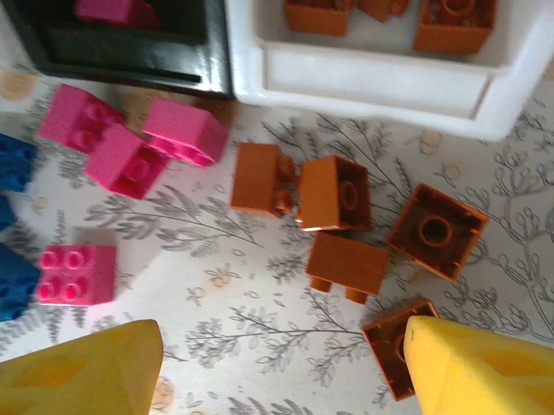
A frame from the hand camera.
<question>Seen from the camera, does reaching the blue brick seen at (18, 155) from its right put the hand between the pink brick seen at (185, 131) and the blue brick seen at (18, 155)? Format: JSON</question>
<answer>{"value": "yes"}</answer>
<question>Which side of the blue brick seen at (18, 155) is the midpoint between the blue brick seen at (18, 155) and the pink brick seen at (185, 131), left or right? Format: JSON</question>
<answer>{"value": "right"}</answer>
